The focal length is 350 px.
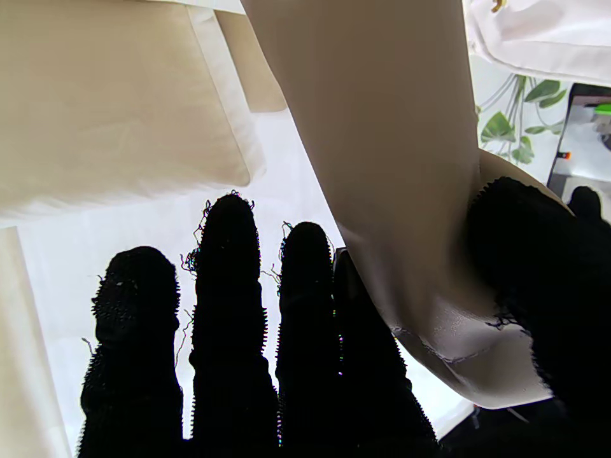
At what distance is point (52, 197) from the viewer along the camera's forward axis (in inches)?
13.93

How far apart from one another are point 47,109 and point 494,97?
0.92 meters

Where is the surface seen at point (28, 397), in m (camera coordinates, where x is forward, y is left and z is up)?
(0.380, 0.304, -0.185)

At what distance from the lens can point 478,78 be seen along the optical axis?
809 mm

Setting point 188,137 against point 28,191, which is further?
point 188,137

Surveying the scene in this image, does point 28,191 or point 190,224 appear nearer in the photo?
point 28,191

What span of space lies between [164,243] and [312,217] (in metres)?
0.23

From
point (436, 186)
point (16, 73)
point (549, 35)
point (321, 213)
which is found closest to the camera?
point (436, 186)

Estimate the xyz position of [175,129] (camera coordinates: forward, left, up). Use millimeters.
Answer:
(407, 152, 117)

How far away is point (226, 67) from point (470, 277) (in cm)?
42.3

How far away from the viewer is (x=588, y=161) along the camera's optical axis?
254.8 cm

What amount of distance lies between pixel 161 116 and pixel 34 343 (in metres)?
0.28

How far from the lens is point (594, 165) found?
2522 millimetres

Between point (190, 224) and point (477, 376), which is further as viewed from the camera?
point (190, 224)

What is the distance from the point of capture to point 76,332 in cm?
39.6

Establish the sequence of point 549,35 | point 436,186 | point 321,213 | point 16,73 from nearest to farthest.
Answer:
1. point 436,186
2. point 16,73
3. point 549,35
4. point 321,213

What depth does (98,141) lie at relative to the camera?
1.208ft

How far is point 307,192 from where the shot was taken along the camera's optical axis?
0.55 meters

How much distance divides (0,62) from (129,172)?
144 millimetres

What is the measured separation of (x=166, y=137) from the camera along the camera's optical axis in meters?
0.40

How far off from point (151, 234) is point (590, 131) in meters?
3.13

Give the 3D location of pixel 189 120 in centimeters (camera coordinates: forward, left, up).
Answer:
(41.5, 13.8, 12.9)

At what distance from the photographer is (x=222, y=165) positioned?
1.458 ft
